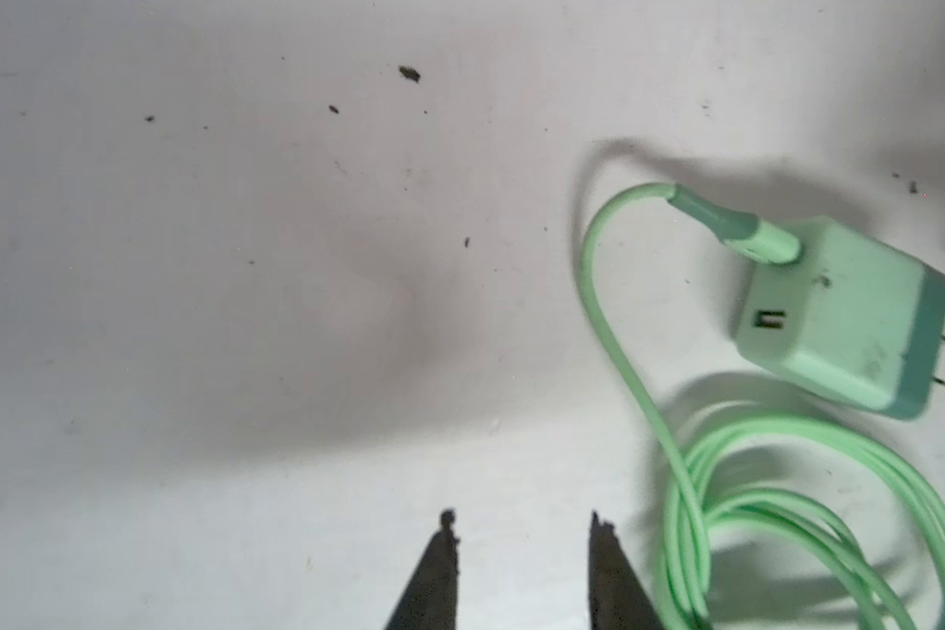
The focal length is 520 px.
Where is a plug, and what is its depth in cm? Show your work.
Location: (841, 322)
Edges: (814, 393), (882, 243)
Apparent size = sqrt((882 - 814)^2 + (393 - 243)^2) = 165 px
Actual size: about 4.2 cm
Distance = focal length * actual size / apparent size = 520 * 4.2 / 165 = 13.2 cm
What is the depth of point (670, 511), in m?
0.14
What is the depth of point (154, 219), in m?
0.13
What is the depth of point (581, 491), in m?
0.14
